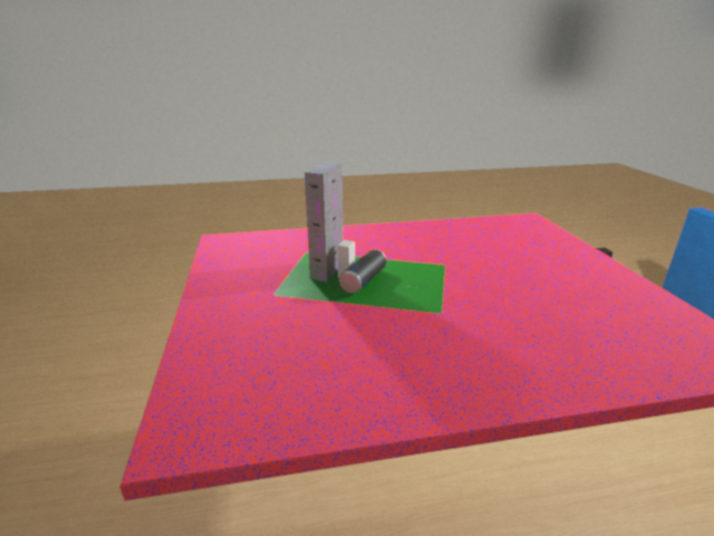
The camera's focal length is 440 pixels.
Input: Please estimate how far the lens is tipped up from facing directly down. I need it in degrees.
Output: 64
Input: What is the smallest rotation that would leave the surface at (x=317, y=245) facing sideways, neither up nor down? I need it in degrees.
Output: 0
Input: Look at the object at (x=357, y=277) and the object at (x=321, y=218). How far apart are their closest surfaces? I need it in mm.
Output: 44
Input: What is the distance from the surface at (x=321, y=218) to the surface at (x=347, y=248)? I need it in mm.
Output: 90
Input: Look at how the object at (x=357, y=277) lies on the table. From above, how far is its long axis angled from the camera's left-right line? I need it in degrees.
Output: 62
